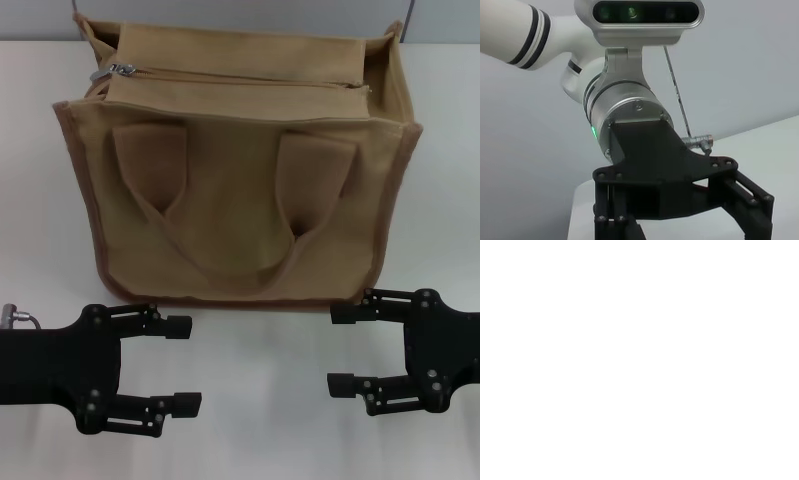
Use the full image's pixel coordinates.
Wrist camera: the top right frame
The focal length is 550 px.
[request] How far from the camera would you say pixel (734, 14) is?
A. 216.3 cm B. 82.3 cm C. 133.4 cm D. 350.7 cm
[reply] B. 82.3 cm
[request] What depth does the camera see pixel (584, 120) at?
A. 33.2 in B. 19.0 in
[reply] A. 33.2 in
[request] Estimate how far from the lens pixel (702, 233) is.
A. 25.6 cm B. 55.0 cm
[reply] B. 55.0 cm
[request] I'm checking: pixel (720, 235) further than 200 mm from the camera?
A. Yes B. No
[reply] A. Yes
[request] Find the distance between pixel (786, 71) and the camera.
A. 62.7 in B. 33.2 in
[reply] B. 33.2 in
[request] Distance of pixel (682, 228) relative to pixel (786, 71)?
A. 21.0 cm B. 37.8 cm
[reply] B. 37.8 cm
